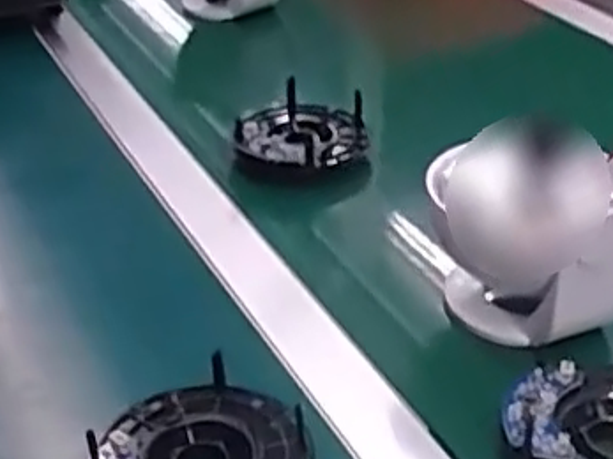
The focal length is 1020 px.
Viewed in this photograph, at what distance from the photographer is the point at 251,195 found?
0.734m

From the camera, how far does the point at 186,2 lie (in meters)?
1.017

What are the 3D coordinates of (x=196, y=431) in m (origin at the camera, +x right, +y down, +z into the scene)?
(-0.053, 0.097, 0.486)

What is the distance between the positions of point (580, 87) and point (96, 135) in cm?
45.0

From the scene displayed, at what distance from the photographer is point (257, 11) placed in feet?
3.223

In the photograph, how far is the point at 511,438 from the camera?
0.470 metres

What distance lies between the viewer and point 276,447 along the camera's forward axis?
18.53 inches

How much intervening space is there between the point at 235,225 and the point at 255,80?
29.7 centimetres

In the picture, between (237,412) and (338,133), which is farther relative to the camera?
(338,133)

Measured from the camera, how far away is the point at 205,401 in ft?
1.642

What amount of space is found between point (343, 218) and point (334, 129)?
0.244 ft

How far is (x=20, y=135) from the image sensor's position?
837 mm

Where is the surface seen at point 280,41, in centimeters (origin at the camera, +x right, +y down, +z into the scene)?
(-2.6, -18.0, 98.9)

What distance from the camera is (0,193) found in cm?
77.9

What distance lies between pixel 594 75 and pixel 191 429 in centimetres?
61.1

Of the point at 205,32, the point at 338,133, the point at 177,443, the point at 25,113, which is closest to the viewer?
the point at 177,443

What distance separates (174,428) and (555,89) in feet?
1.974

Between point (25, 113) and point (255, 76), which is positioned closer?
point (25, 113)

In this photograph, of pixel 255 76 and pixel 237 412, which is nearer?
pixel 237 412

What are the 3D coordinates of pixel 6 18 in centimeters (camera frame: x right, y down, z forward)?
(-27.3, -19.2, 93.6)

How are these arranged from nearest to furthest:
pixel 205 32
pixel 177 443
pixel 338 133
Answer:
1. pixel 177 443
2. pixel 338 133
3. pixel 205 32

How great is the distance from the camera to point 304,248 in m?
0.708

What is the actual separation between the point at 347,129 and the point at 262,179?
0.072 metres
